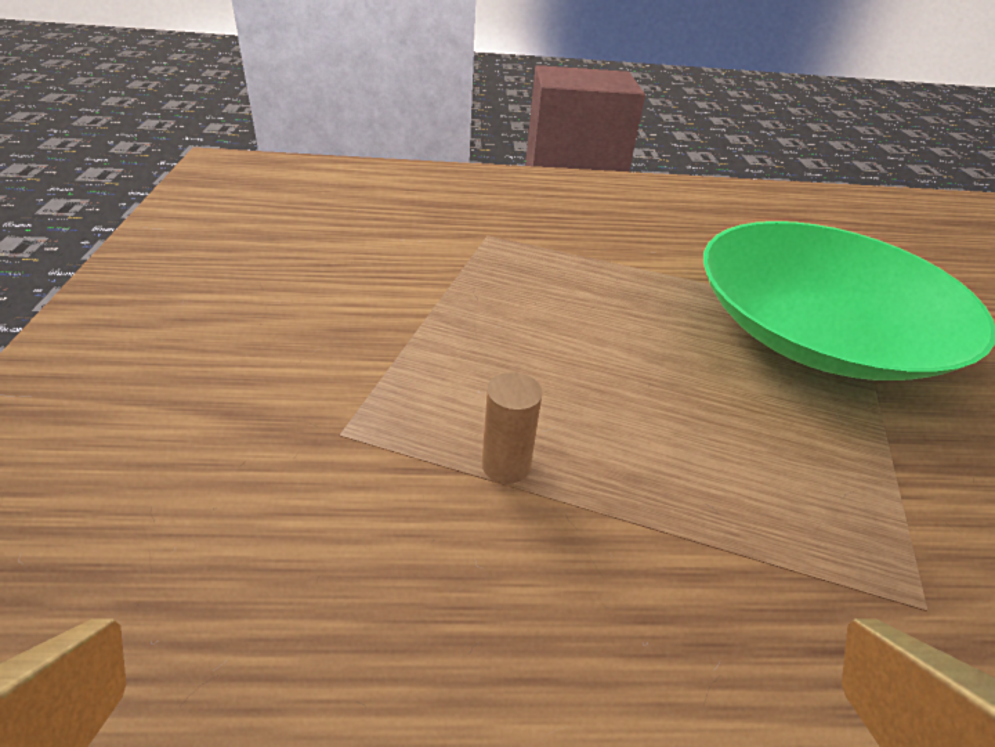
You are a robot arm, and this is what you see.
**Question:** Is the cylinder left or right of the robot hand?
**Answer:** Right

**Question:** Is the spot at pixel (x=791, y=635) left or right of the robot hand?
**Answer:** Right

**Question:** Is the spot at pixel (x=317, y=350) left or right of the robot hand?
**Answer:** Left

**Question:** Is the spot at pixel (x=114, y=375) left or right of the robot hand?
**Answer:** Left

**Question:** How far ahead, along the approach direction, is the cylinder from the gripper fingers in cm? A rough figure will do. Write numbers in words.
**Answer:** Twenty centimetres

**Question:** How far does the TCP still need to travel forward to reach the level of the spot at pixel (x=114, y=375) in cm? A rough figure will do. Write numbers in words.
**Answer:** Twenty-seven centimetres

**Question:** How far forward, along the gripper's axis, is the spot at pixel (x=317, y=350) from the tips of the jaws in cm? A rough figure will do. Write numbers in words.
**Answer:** Thirty centimetres

